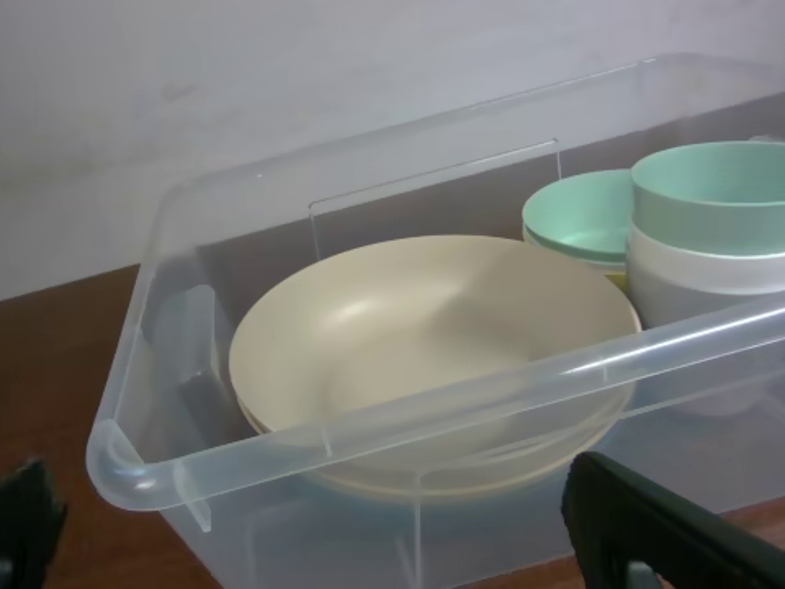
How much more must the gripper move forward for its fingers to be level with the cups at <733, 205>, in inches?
5.1 in
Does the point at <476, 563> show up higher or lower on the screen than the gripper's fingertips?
lower
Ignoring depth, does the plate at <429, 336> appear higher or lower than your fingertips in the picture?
higher
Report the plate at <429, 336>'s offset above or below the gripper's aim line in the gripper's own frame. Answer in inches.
down: 4.0 in
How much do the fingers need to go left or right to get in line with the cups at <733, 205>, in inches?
right: 6.4 in
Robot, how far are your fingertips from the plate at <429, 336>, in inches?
10.1 in
